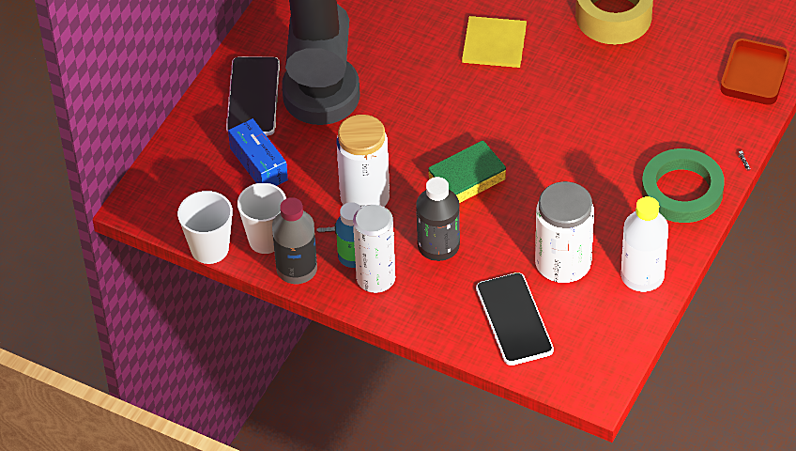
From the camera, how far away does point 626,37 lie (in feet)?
13.064

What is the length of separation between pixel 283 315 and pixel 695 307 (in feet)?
2.400

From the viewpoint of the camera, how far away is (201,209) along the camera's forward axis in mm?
3757

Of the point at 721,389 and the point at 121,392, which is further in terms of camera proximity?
the point at 721,389

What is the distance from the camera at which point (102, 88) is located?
3696mm

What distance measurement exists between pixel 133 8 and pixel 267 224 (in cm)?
34.0

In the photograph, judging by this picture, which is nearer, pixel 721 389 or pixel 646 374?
pixel 646 374

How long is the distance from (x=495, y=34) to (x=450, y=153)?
0.227 meters

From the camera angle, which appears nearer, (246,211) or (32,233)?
(246,211)

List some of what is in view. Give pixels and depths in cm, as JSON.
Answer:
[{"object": "box", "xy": [257, 153], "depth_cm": 382.7}, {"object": "tray", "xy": [755, 71], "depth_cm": 394.8}]

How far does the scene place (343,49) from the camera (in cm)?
381.9

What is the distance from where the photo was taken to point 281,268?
12.214 ft

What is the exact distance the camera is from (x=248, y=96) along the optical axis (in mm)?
3937

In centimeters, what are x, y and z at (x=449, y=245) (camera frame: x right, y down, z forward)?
(6.9, 2.7, 373.6)

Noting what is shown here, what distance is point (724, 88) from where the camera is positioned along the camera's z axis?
12.854 ft

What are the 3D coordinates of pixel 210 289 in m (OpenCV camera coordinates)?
(-0.295, 0.101, 4.329)

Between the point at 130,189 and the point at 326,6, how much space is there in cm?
38.4

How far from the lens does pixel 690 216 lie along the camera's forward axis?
12.389 ft
